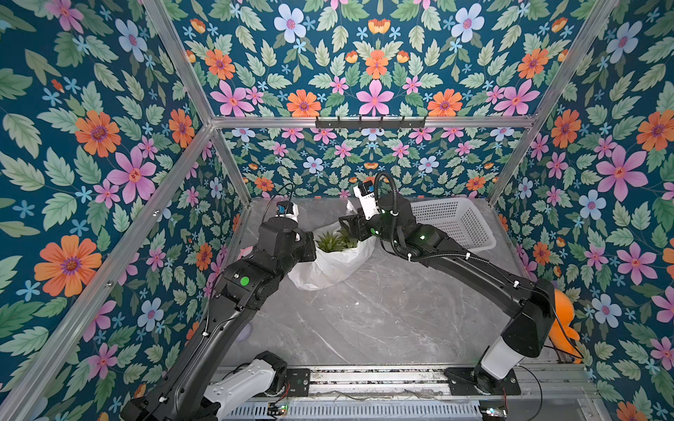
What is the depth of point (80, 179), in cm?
53.1
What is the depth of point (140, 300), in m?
0.683
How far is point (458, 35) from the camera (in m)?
0.755
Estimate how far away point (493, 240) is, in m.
0.956
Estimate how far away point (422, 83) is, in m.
0.859
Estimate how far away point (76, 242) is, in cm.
52.1
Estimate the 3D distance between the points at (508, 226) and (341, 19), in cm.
103.0
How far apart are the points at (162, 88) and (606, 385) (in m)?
1.516
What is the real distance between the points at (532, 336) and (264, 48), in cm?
98.2
